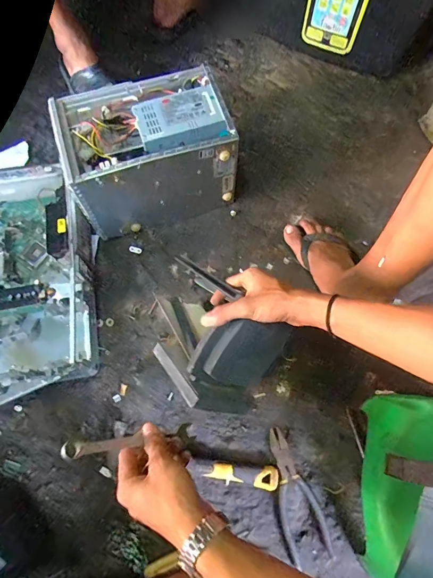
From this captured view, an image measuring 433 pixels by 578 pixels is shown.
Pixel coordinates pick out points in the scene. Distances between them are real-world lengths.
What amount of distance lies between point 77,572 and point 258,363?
41.4cm

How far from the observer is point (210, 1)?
1.033m

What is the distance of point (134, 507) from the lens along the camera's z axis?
38.3 centimetres

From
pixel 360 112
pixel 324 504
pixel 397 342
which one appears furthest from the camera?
pixel 360 112

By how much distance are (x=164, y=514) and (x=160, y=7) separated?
3.393 ft

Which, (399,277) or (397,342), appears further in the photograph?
(399,277)

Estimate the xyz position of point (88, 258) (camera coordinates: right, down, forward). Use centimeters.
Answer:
(-25.2, -5.9, 73.6)

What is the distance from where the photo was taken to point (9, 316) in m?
0.698

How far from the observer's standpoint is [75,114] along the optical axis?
2.120 feet

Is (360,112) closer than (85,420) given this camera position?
No

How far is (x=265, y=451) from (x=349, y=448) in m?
0.141

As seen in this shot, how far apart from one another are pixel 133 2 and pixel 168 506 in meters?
1.046

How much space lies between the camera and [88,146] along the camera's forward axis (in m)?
0.623

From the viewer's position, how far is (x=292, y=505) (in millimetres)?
597

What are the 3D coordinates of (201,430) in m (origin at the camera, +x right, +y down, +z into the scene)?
(-0.026, 0.241, 0.635)

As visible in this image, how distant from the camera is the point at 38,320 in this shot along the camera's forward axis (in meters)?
0.698

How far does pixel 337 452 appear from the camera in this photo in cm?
62.4

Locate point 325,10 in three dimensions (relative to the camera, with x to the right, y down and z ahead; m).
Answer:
(0.230, -0.590, 0.791)

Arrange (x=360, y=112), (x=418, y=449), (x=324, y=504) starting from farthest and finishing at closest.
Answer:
(x=360, y=112) > (x=324, y=504) > (x=418, y=449)

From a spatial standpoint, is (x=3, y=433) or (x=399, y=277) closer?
(x=399, y=277)

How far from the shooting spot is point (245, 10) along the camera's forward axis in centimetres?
98.0

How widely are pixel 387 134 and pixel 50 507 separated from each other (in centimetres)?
98.5

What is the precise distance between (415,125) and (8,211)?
90.0cm
